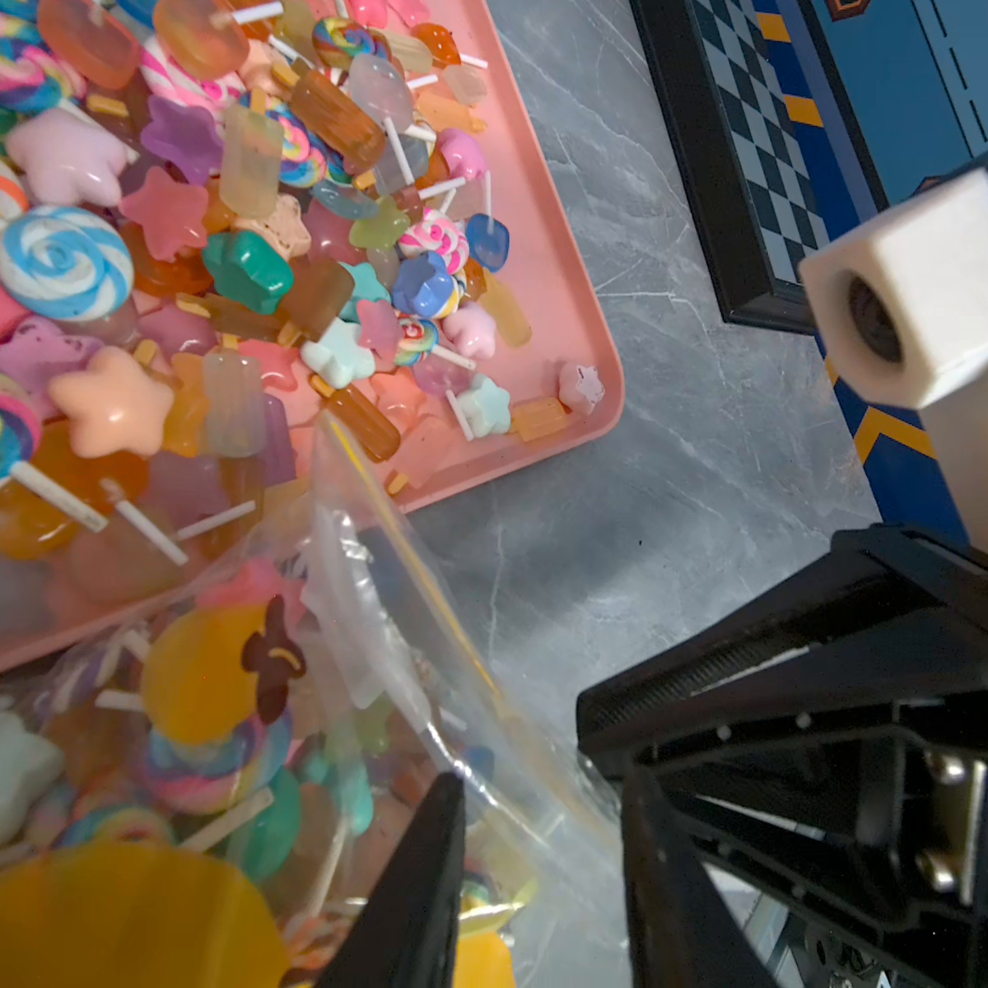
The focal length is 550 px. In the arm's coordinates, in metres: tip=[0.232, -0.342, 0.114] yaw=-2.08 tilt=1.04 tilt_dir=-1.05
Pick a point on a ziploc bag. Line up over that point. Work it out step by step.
Ziploc bag: pixel (144, 817)
Where the gripper would land: (337, 765)
Error right in the picture ≈ -0.050 m
Error up in the picture ≈ -0.004 m
Picture right, in the arm's axes = (cos(yaw), sin(yaw)) = (cos(-2.08), sin(-2.08)) = (-0.487, -0.873)
Picture up, in the arm's axes = (-sin(yaw), cos(yaw)) = (0.873, -0.487)
Move = error right × picture right + error up × picture up = -0.050 × (-0.487, -0.873) + (-0.004) × (0.873, -0.487) = (0.021, 0.046) m
Goal = tip + move = (0.232, -0.342) + (0.021, 0.046) = (0.253, -0.296) m
Length of the move = √(0.021² + 0.046²) = 0.051 m
Already lined up (within 0.02 m)? 0.051 ≥ 0.02, so no
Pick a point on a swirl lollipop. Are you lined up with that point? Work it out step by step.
Swirl lollipop: pixel (62, 258)
Where the gripper would land: (337, 765)
Error right in the picture ≈ -0.088 m
Error up in the picture ≈ 0.109 m
Picture right, in the arm's axes = (cos(yaw), sin(yaw)) = (cos(-2.08), sin(-2.08)) = (-0.487, -0.873)
Picture up, in the arm's axes = (-sin(yaw), cos(yaw)) = (0.873, -0.487)
Move = error right × picture right + error up × picture up = -0.088 × (-0.487, -0.873) + 0.109 × (0.873, -0.487) = (0.138, 0.024) m
Goal = tip + move = (0.232, -0.342) + (0.138, 0.024) = (0.370, -0.318) m
Length of the move = √(0.138² + 0.024²) = 0.140 m
Lined up (within 0.02 m)? 0.140 ≥ 0.02, so no
